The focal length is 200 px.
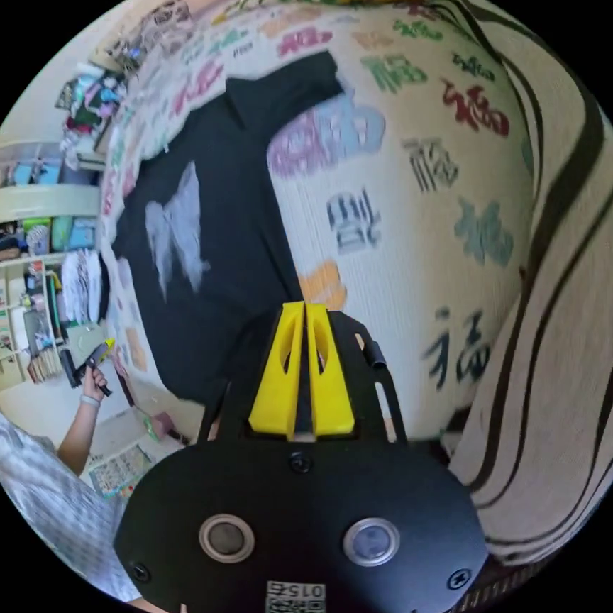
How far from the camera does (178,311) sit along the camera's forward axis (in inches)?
13.59

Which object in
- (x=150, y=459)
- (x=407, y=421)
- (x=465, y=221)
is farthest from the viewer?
(x=150, y=459)

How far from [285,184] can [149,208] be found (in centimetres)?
36.5

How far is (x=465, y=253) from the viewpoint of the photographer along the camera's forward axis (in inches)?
6.72

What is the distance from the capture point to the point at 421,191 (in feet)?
0.577

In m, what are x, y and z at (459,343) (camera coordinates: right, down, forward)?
(0.173, 0.041, 0.186)

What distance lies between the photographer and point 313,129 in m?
0.194

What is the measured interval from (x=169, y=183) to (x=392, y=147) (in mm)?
404

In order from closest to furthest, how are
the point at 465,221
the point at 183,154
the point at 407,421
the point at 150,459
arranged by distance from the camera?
the point at 465,221 → the point at 407,421 → the point at 183,154 → the point at 150,459

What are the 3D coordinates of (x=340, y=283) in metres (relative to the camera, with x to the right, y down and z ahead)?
(0.038, -0.026, 0.225)

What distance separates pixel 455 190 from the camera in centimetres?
16.2

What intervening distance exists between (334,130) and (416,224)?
0.497 ft

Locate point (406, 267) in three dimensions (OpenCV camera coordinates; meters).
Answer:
(0.107, -0.042, 0.197)

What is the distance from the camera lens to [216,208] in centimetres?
26.6

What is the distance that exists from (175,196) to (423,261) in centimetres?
42.2

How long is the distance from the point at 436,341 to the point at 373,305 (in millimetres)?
84

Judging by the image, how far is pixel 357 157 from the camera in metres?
0.188

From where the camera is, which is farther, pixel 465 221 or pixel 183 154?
pixel 183 154

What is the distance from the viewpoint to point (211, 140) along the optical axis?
0.813 ft

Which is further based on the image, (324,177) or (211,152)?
(211,152)

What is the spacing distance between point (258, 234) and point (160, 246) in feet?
0.837

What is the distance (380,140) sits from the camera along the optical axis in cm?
17.6
